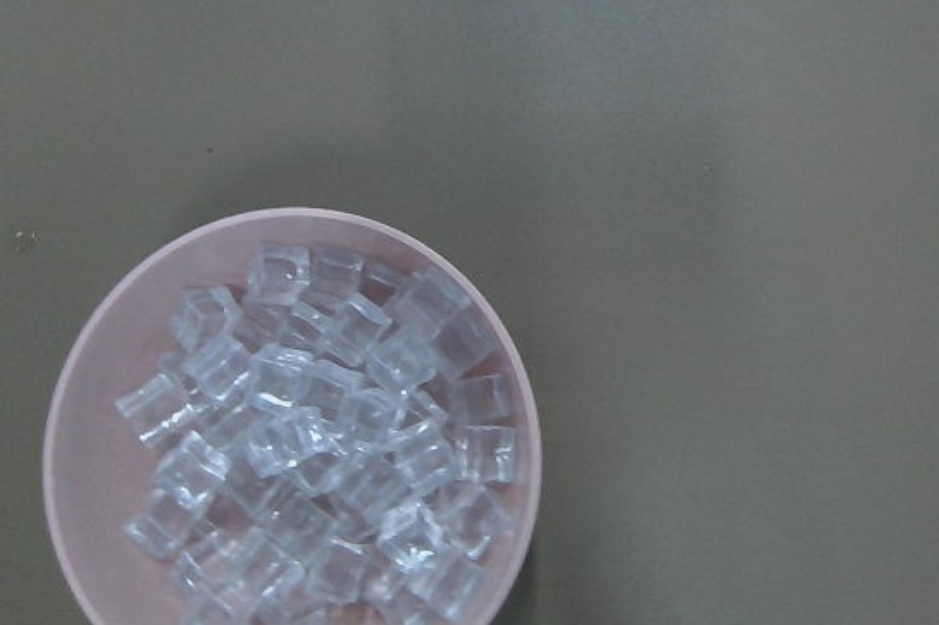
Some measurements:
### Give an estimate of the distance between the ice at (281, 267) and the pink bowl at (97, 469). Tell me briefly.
Just about 11.4cm.

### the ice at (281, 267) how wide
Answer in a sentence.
My estimate is 2.7cm.

